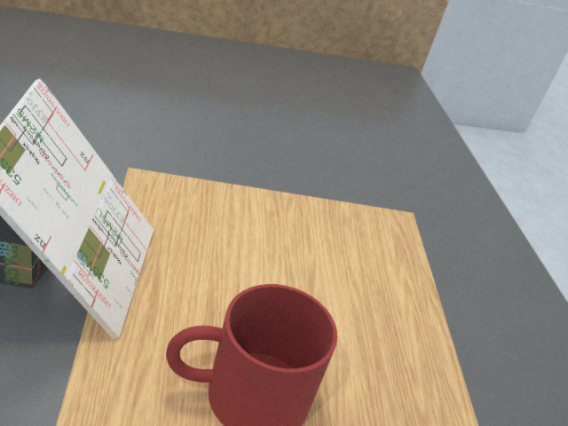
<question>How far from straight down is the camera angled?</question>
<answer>53 degrees</answer>
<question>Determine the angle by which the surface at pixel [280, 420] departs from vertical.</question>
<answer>0 degrees</answer>
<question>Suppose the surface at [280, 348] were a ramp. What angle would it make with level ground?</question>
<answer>90 degrees</answer>
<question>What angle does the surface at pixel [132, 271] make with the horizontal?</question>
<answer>52 degrees</answer>
